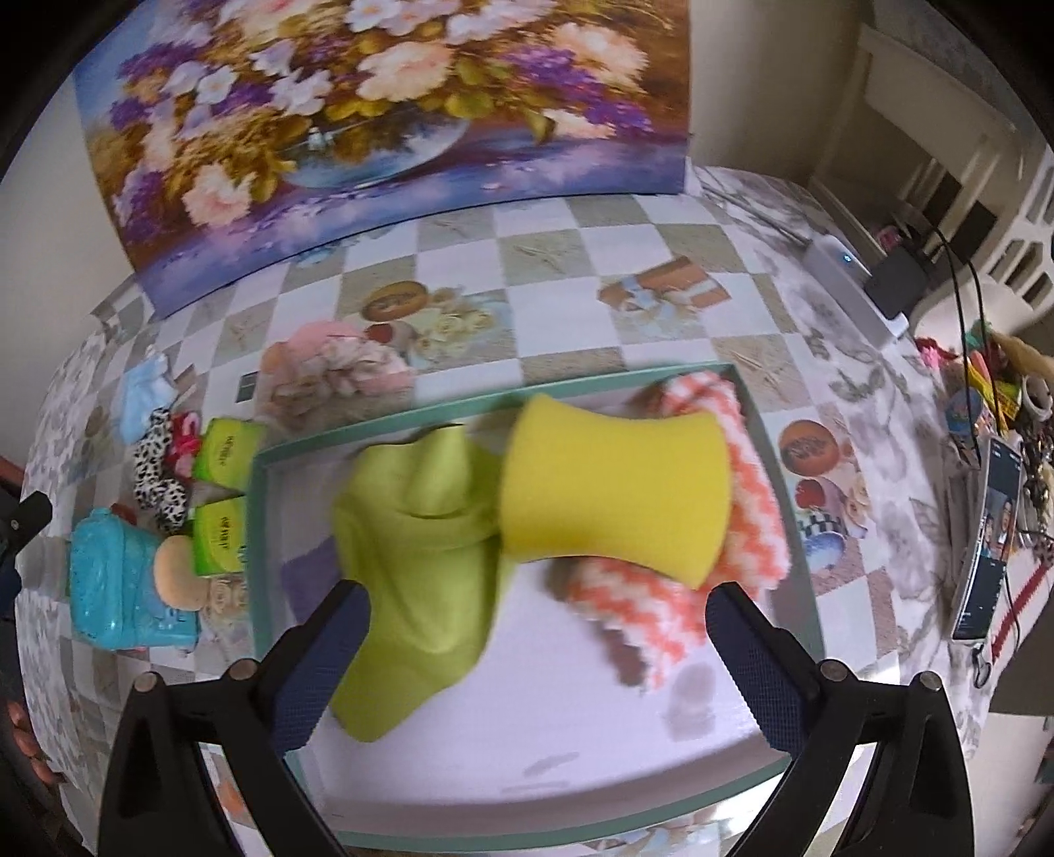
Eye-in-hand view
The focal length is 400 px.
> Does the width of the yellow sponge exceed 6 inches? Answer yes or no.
no
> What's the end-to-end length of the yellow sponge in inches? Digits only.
3.9
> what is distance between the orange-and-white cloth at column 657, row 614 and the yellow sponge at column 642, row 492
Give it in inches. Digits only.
2.2
